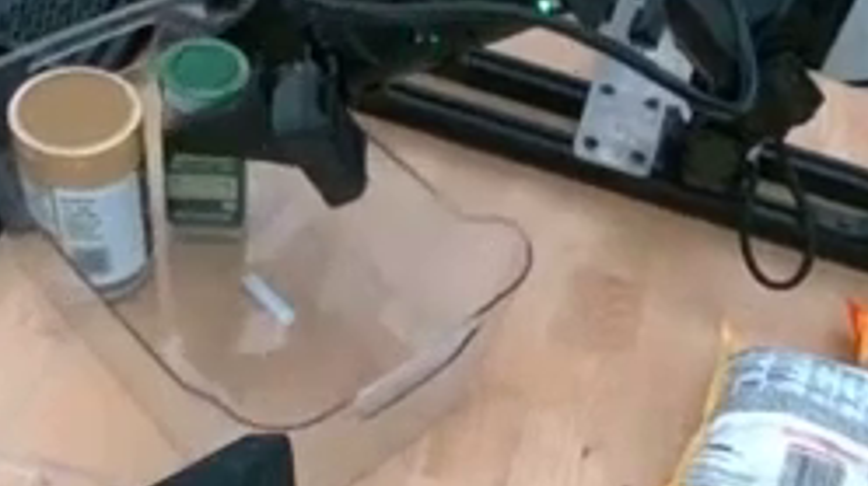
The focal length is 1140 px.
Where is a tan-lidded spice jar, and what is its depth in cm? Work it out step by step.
Position in the image: (82, 169)
Opposite edges: (75, 67), (82, 277)
Apparent size = √((82 - 75)² + (277 - 67)²) = 210 px
True size ≈ 10.2 cm
Distance = focal length · true size / apparent size = 1140 · 10.2 / 210 = 55.4 cm
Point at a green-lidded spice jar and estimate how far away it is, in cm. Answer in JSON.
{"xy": [204, 187], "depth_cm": 58.9}
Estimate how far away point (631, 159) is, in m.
0.71
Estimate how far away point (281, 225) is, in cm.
64.8
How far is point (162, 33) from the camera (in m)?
0.59
